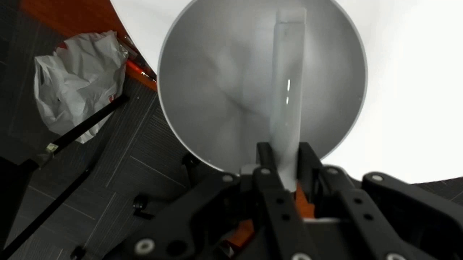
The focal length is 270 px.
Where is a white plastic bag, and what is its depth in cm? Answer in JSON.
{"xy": [79, 74], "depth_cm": 83.9}
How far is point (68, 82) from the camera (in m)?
0.820
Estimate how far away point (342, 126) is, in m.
0.229
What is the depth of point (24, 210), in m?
1.529
